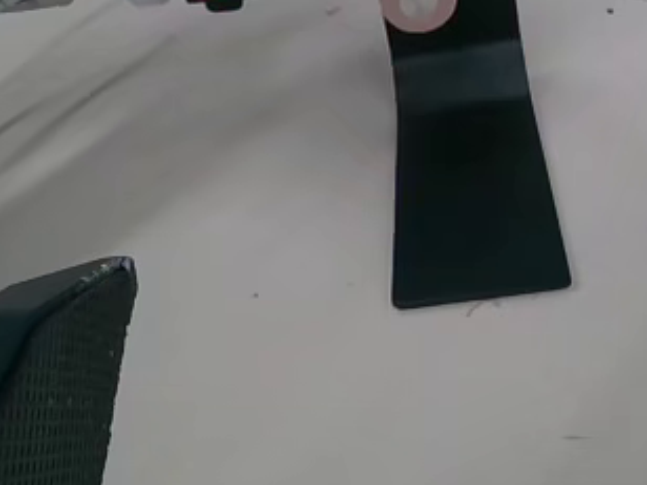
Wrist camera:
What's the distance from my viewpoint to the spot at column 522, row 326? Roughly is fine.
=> Maybe 25 centimetres.
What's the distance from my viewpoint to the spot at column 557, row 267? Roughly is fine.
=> Maybe 26 centimetres.
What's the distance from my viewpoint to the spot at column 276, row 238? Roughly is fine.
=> Maybe 30 centimetres.
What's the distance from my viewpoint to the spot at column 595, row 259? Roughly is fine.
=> Maybe 26 centimetres.
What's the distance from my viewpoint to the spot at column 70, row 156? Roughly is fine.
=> Maybe 37 centimetres.
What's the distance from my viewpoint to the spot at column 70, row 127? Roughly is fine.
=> Maybe 38 centimetres.
